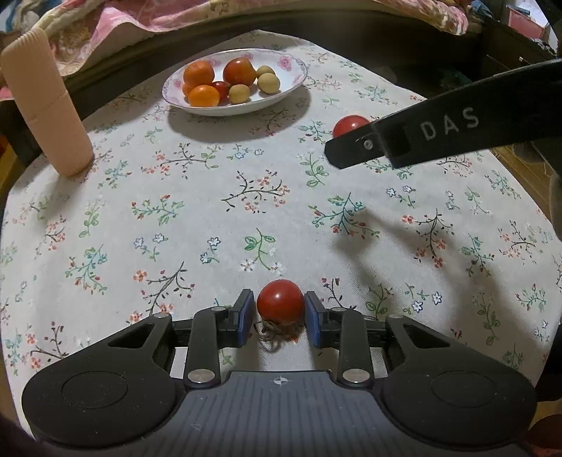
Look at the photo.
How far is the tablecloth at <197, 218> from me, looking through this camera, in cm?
20.6 cm
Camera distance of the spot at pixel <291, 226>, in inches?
8.0 in
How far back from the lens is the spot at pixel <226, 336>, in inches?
4.0 in
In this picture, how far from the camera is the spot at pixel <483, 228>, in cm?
19.9 cm
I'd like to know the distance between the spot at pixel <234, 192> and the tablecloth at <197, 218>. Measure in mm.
40 mm
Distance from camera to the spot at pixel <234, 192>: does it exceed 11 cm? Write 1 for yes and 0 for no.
1
